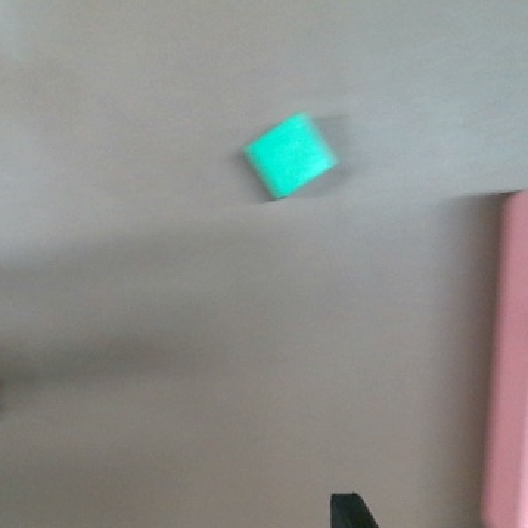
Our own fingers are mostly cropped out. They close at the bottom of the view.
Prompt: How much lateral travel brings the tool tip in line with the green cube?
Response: Right by 3.3 inches

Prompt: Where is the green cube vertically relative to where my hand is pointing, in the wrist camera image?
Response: Up by 5.4 inches

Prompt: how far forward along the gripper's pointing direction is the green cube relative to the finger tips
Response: 11.7 inches

